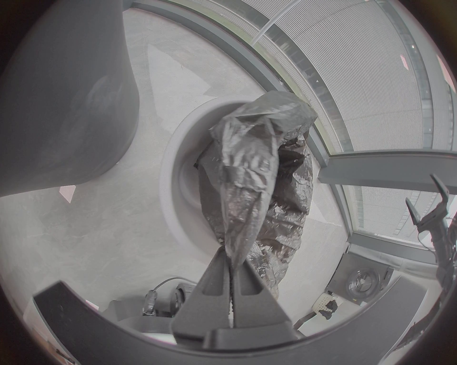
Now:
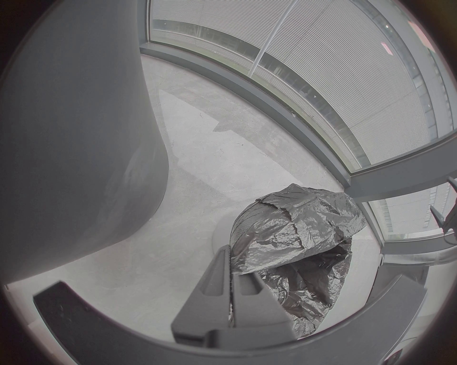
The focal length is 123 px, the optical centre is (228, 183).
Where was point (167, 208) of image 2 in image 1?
[135, 153]
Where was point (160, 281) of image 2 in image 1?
[123, 227]
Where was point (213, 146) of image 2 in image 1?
[189, 96]
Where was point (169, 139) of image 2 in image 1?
[146, 87]
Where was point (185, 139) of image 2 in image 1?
[162, 88]
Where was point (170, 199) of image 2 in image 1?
[139, 143]
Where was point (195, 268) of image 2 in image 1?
[156, 215]
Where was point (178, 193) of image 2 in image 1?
[146, 139]
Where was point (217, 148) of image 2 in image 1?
[193, 100]
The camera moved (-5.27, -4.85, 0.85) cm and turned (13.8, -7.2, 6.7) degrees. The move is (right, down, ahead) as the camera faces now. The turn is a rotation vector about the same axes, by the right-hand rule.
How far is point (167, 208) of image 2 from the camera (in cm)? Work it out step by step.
Match in image 1: (135, 153)
Lens distortion: too large to triangulate
Depth by eye: about 29.8 cm
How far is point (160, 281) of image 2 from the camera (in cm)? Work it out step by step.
Match in image 1: (123, 227)
Lens distortion: too large to triangulate
Depth by eye: about 24.6 cm
